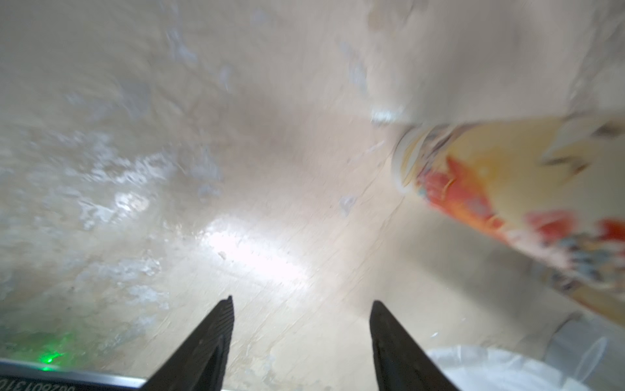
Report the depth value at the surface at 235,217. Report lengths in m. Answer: Approx. 0.150 m.
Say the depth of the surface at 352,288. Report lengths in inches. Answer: Approx. 7.9 in.
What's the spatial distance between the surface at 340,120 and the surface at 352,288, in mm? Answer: Approx. 139 mm.
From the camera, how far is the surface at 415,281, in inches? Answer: Approx. 9.0 in.
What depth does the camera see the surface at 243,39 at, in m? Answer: Approx. 0.130 m.
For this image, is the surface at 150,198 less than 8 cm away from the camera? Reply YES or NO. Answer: NO.
